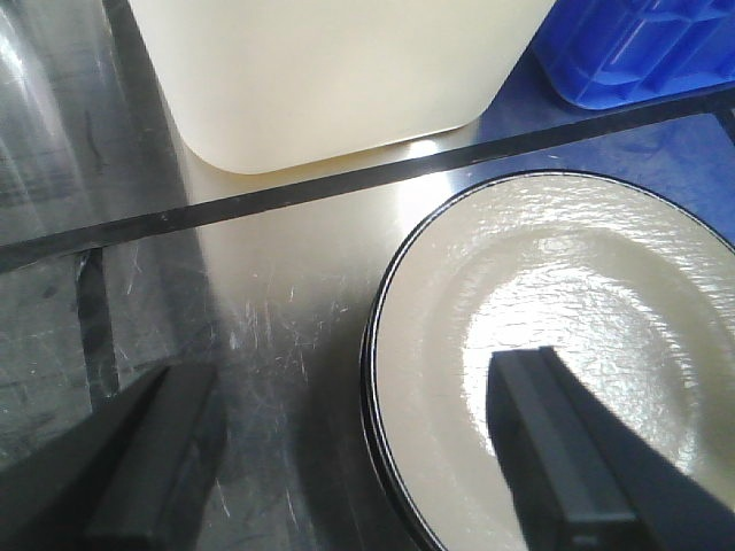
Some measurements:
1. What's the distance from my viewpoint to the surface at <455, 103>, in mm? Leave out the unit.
352
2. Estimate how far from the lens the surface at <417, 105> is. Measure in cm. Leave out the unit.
33.3
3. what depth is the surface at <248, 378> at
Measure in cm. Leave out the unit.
32.4
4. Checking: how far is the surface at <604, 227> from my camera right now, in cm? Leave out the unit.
32.7
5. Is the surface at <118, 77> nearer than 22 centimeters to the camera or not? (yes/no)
No
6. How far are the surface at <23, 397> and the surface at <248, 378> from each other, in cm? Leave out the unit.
11.8
